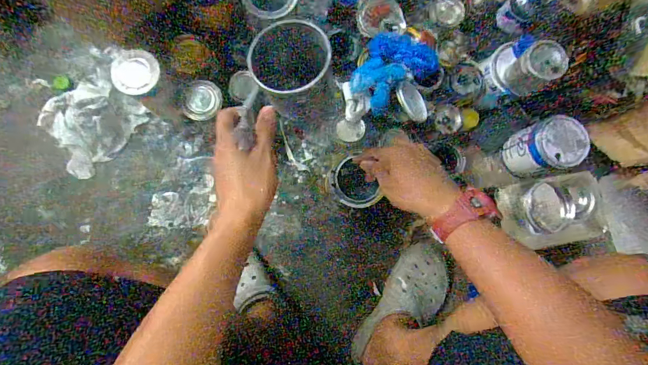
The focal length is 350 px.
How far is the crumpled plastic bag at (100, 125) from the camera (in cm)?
70.7
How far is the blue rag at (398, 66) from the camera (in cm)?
70.6
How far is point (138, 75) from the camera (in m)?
0.562
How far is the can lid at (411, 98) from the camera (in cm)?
70.7
